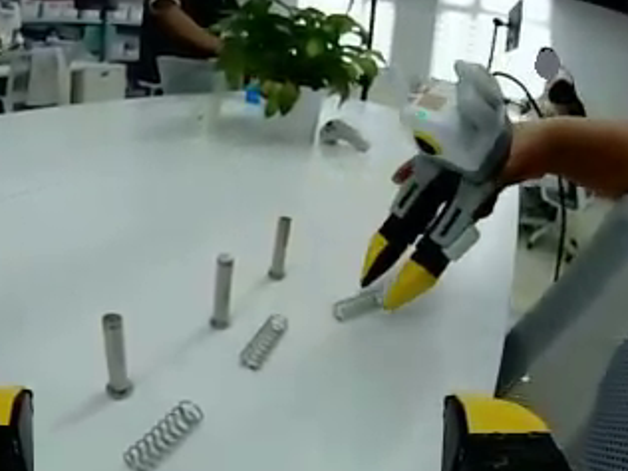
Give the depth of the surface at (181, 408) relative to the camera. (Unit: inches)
Around 8.8 in.
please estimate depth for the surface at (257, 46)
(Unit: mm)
The camera is 796 mm from the surface at (257, 46).
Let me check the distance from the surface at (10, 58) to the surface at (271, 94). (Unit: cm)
Around 259.9 cm.
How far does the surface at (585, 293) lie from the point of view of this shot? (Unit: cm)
Close to 29.3 cm.
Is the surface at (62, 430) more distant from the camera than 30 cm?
No.
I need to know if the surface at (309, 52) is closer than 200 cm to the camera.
Yes.
